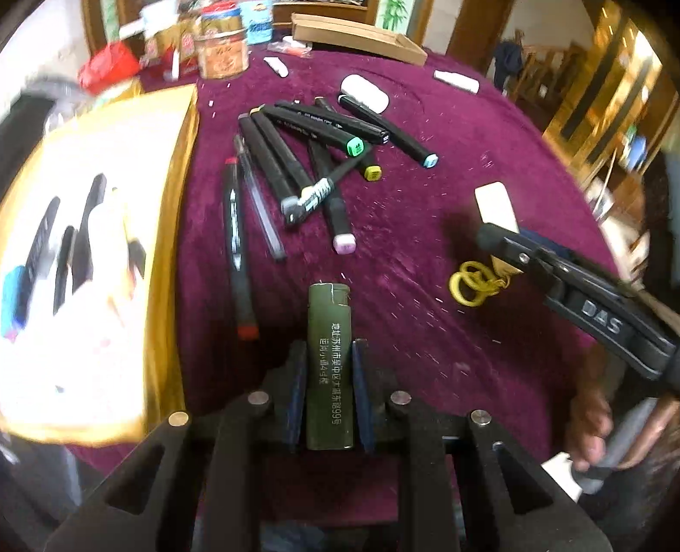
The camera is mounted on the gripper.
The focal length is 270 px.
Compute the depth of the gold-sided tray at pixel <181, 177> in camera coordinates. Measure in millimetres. The estimated depth of the gold-sided tray at pixel <181, 177> from the camera is 161mm.
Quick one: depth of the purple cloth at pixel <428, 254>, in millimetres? The camera sees the purple cloth at pixel <428, 254> at a depth of 187mm.
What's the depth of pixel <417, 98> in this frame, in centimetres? From where the picture was taken, pixel <417, 98> is about 33.4cm away.
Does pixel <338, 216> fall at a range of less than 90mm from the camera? No
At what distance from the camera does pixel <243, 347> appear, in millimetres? The camera is separated from pixel <243, 347> by 136mm.
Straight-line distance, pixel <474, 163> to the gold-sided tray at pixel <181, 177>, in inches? The Euclidean distance from pixel <474, 163> to the gold-sided tray at pixel <181, 177> measures 11.7in.
